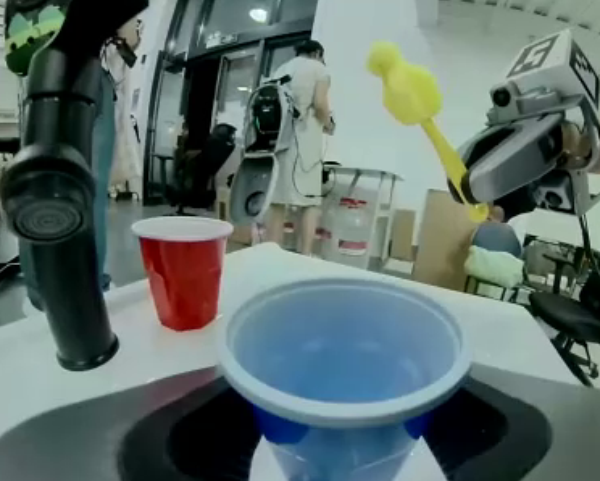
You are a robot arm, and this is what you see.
The depth of the point at (x=268, y=41) is 2.9 m.
Straight-line distance, the point at (x=268, y=41) to the point at (x=463, y=46): 2.5 m.
Depth-wise, of the point at (x=386, y=121) and the point at (x=539, y=75), the nearer is the point at (x=539, y=75).
The range from the camera to the point at (x=539, y=131) is 0.1 m.
The point at (x=170, y=197) is at a depth of 2.4 m.
The point at (x=463, y=46) is more remote from the camera than the point at (x=539, y=375) by 1.5 m.
